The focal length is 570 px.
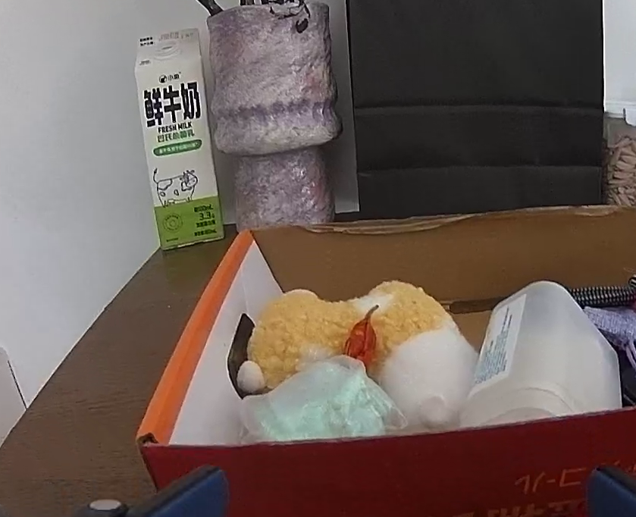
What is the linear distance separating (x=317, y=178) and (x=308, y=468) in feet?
1.501

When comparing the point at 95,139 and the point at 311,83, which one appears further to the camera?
the point at 95,139

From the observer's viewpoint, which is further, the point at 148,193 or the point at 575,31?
the point at 148,193

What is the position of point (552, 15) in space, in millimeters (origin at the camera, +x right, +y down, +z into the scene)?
(222, -250, 494)

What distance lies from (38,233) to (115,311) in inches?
13.95

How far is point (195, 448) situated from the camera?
16.3 centimetres

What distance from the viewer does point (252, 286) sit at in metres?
0.336

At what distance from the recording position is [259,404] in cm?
21.0

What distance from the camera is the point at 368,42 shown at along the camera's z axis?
527 millimetres

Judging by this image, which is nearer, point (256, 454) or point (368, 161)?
point (256, 454)

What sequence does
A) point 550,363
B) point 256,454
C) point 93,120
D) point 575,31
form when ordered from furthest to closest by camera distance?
1. point 93,120
2. point 575,31
3. point 550,363
4. point 256,454

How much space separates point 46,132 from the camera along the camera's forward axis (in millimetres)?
686

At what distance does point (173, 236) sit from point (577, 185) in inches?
17.13

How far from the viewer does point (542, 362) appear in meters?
0.185

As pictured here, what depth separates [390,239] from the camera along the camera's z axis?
37.8 centimetres

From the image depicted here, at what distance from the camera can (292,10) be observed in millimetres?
507

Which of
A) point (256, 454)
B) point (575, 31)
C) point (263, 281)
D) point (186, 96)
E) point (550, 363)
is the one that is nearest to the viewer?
point (256, 454)

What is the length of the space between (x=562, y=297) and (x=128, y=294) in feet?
1.310

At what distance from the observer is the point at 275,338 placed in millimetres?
264

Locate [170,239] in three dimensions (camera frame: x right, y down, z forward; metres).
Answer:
(-0.163, -0.023, 0.614)

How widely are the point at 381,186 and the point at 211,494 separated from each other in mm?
467

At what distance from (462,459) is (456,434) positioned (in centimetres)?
1.0

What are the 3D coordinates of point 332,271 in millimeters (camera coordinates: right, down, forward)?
(10, 9, 387)
